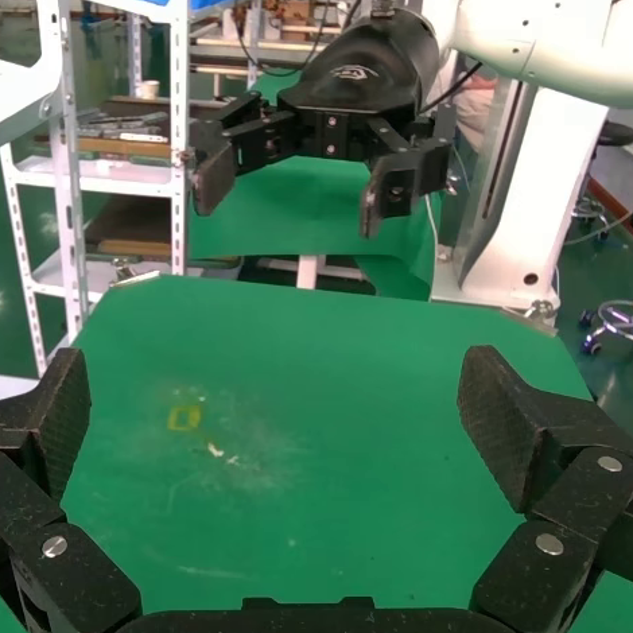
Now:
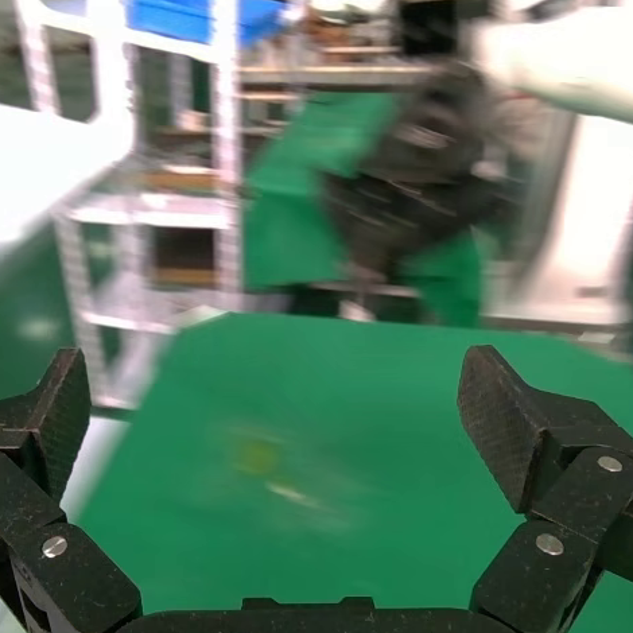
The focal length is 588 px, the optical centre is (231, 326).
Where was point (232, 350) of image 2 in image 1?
[175, 313]
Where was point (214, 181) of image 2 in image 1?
[164, 149]
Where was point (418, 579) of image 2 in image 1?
[354, 540]
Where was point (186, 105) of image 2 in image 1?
[141, 74]
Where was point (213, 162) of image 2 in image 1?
[164, 130]
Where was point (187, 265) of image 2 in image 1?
[132, 237]
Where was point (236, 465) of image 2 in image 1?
[173, 427]
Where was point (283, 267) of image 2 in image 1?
[230, 239]
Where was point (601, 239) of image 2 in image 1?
[543, 227]
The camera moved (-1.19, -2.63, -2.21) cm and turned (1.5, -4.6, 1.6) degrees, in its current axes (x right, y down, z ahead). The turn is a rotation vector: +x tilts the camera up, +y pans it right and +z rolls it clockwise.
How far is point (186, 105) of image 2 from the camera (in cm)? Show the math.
Same point in image 1: (141, 74)
Lens distortion: small
Without the rotation = (141, 74) rotated by (-1.5, 4.6, -1.6) degrees = (183, 96)
Shift in y = 96 - 105 = -9 px, too small to triangulate
Depth by eye ≈ 215.9 cm
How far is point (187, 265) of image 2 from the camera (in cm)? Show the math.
Same point in image 1: (132, 237)
Lens distortion: small
Without the rotation = (132, 237) rotated by (-1.5, 4.6, -1.6) degrees = (178, 256)
Shift in x = 178 - 187 = -9 px, too small to triangulate
Depth by eye ≈ 177.4 cm
